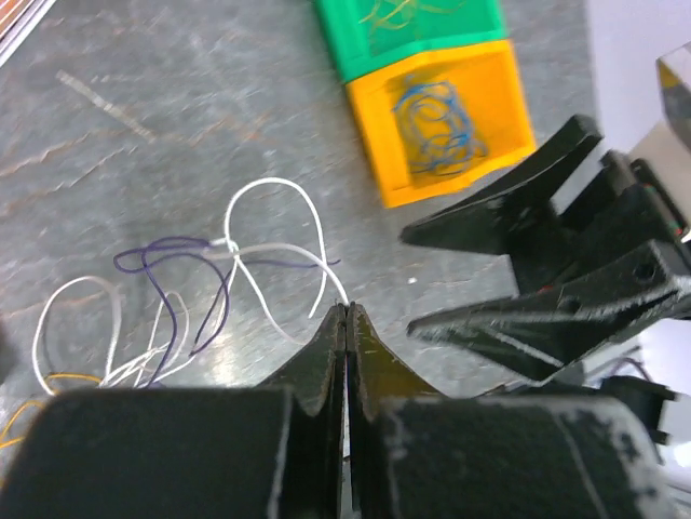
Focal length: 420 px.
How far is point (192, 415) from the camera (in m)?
0.033
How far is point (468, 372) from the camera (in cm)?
49.2
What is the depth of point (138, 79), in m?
0.308
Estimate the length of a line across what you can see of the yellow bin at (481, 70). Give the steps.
Actual size ≈ 12.4 cm
Edges: (423, 52), (467, 186)
Size in pixels = sqrt((467 - 423)^2 + (186 - 52)^2) = 141 px
